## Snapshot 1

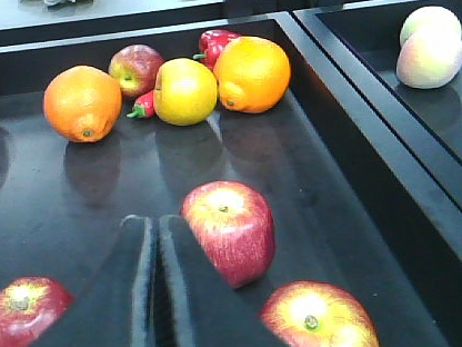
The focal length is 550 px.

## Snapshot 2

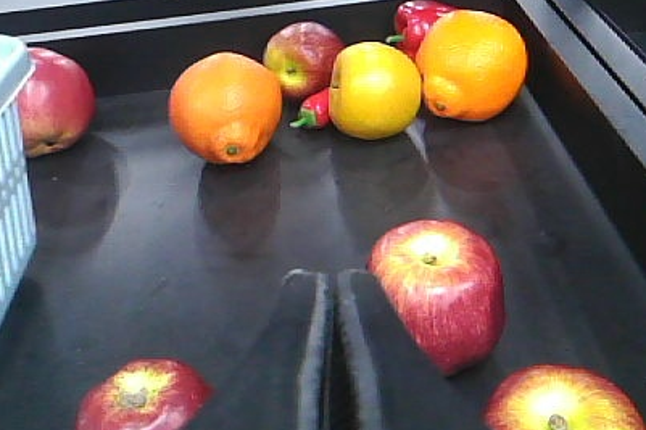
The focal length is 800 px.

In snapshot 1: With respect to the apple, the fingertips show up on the left side of the frame.
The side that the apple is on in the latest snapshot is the right.
